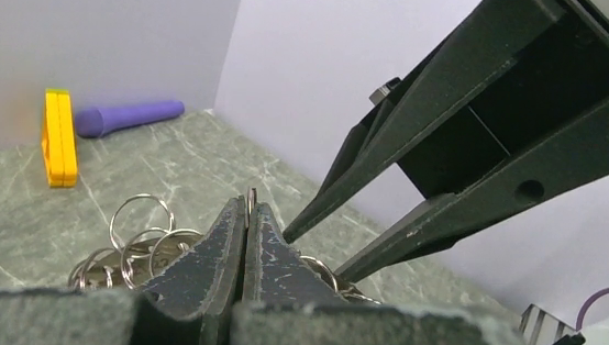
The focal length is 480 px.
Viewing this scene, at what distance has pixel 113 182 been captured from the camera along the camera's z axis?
68.5cm

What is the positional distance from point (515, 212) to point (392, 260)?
4.4 cm

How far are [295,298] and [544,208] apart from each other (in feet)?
2.44

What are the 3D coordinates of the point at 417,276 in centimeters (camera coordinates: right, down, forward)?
(17.1, 15.9, 74.6)

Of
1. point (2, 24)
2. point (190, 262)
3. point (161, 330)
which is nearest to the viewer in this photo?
point (161, 330)

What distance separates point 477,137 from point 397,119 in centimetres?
3.6

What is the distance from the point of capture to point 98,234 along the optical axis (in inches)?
23.22

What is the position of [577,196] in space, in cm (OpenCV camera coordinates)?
(38.9, 3.3, 70.4)

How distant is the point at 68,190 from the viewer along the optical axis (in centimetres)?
63.9

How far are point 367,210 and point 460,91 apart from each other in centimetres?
71.8

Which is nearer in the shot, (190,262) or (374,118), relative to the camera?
(190,262)

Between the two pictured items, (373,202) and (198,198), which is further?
(373,202)

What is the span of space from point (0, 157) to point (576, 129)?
28.16 inches

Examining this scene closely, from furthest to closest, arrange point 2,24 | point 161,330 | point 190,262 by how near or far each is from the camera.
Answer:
1. point 2,24
2. point 190,262
3. point 161,330

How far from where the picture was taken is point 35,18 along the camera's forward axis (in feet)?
2.01

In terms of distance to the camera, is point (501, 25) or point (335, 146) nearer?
point (501, 25)

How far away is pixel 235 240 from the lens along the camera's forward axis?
0.355 feet

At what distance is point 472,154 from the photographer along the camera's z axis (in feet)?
0.62

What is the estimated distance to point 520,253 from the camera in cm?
76.8

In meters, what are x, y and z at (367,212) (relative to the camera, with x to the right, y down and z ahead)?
(0.112, 0.072, 0.873)

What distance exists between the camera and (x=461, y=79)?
164 mm

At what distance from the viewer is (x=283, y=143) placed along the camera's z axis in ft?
3.13
